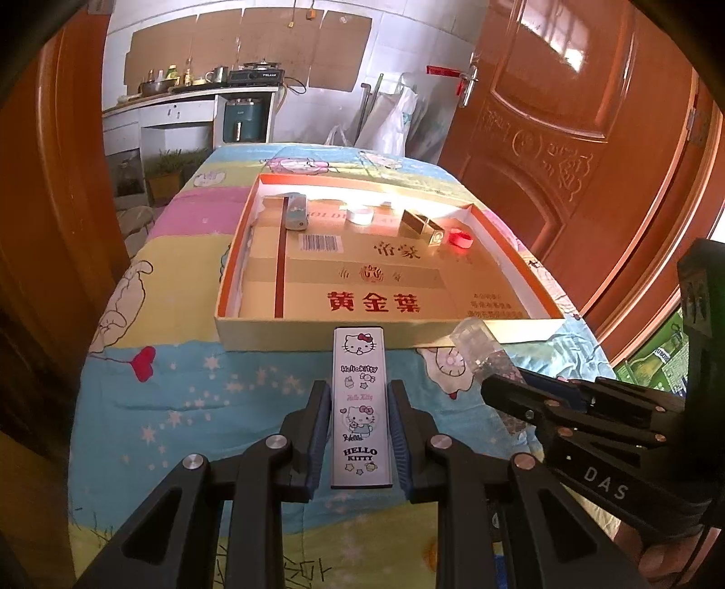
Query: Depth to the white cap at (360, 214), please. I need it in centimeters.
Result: 29.1 centimeters
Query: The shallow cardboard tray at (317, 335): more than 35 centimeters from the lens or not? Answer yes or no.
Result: No
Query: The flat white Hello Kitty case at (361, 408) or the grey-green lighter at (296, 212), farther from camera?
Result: The grey-green lighter
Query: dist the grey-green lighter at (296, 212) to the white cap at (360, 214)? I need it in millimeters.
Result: 72 millimeters
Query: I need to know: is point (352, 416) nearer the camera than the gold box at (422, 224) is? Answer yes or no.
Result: Yes
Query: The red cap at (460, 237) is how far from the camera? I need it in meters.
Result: 0.307 meters
